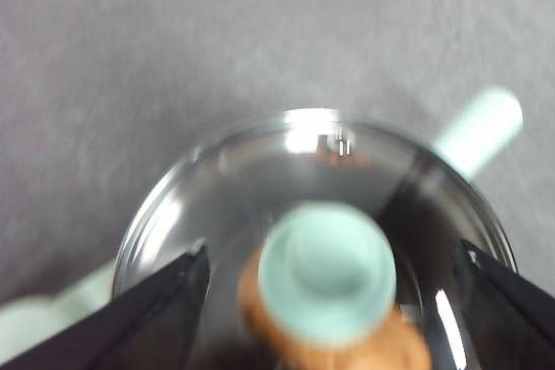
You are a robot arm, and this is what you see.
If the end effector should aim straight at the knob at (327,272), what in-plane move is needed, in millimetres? left: 3, down: 16
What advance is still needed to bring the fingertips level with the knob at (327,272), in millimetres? 16
